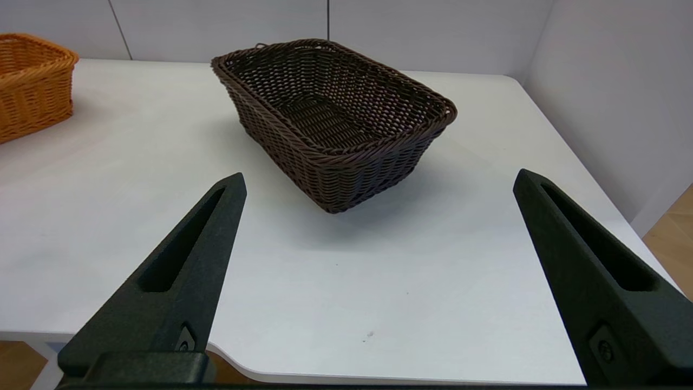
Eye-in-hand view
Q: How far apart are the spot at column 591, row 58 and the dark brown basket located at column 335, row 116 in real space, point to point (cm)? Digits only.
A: 39.4
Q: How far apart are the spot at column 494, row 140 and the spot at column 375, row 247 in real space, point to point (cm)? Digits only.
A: 28.4
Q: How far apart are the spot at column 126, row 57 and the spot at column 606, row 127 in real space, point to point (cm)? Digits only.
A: 87.2
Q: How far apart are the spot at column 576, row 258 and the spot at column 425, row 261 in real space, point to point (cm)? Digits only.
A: 26.7
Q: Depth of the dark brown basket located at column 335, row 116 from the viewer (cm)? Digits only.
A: 53.1
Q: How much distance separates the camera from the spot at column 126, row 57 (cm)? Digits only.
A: 71.7
